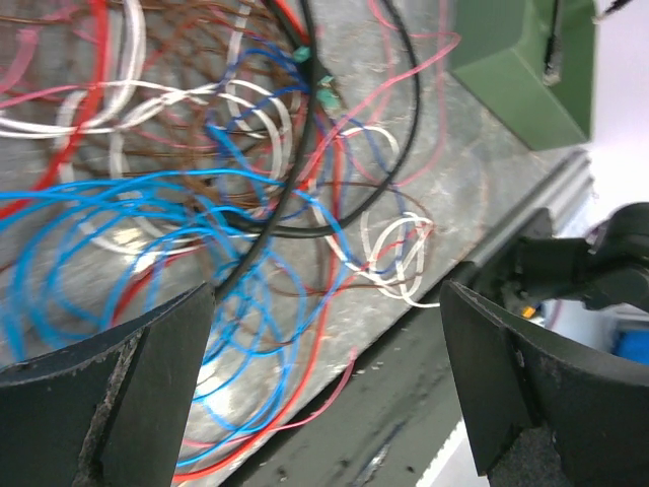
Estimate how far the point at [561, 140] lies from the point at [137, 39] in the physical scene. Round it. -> 44 cm
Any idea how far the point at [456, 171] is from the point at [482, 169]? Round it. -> 5 cm
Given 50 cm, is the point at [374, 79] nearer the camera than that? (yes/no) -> yes
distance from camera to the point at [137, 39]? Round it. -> 17 cm
